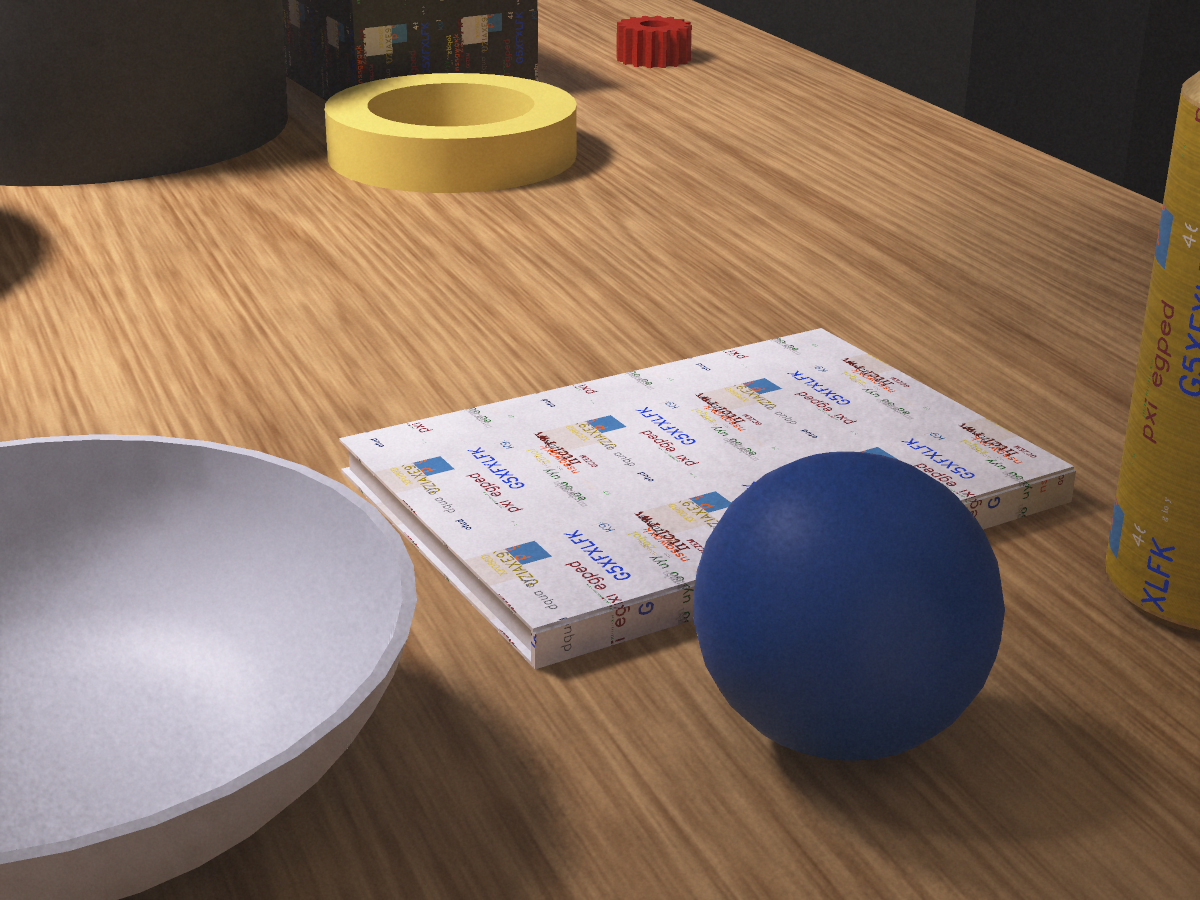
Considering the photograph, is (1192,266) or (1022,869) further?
(1192,266)

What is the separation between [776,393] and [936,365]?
0.08m

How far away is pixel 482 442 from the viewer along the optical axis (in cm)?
49.3

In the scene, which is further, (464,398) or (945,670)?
(464,398)

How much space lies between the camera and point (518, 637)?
41.8cm

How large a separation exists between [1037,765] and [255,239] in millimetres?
415

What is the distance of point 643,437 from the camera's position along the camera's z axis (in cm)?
49.7

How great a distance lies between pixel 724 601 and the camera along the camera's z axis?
1.160 ft

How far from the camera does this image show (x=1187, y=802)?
0.36 m

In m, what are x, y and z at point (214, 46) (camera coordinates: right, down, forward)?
(-0.170, -0.178, 0.753)

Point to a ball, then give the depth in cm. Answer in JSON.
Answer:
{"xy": [848, 606], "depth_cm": 33.9}

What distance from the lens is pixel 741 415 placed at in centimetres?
51.2

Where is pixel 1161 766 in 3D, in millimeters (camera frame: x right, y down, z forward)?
(124, 70, 376)

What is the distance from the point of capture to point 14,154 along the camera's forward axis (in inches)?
28.91

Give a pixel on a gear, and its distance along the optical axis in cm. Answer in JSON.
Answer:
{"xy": [654, 41], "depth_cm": 93.8}

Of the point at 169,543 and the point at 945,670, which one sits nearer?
the point at 945,670

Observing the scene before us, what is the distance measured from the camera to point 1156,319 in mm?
405

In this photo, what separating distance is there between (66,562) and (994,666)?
0.23 m

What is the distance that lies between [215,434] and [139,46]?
0.28m
